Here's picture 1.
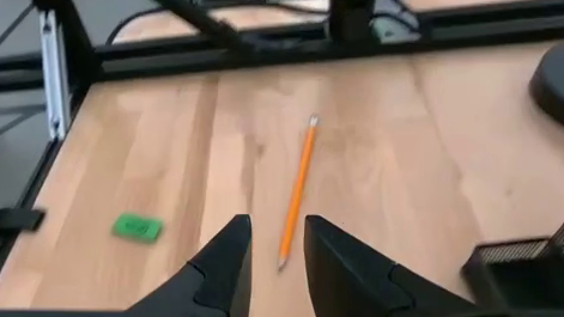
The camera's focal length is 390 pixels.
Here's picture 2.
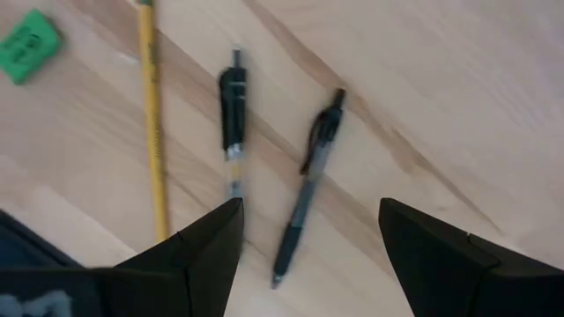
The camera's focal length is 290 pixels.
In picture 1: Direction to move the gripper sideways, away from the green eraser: right.
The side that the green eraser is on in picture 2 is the left.
